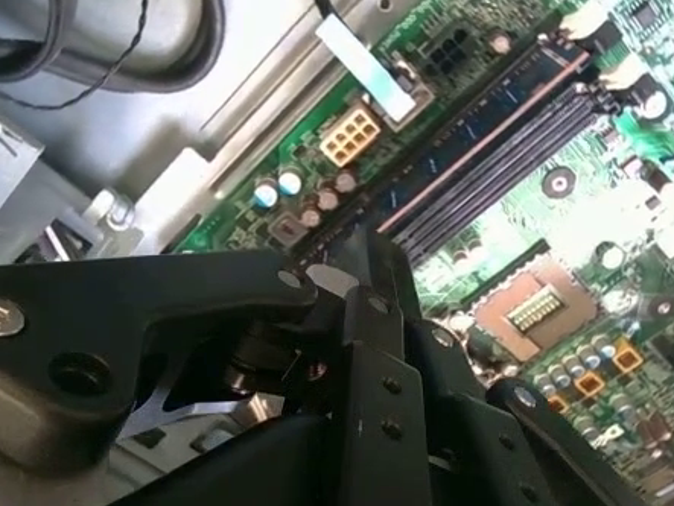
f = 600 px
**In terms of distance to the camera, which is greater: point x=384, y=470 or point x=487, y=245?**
point x=487, y=245

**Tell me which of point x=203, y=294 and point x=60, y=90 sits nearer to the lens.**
point x=203, y=294

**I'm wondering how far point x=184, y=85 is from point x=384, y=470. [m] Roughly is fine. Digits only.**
0.17

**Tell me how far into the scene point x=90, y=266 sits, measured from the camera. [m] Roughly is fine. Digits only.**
0.09

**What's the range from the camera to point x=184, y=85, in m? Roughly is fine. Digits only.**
0.21

